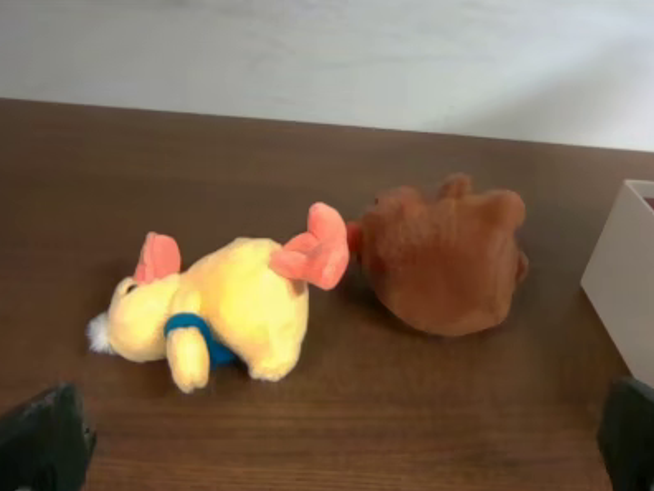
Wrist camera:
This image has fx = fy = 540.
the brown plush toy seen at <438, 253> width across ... 9.7 cm
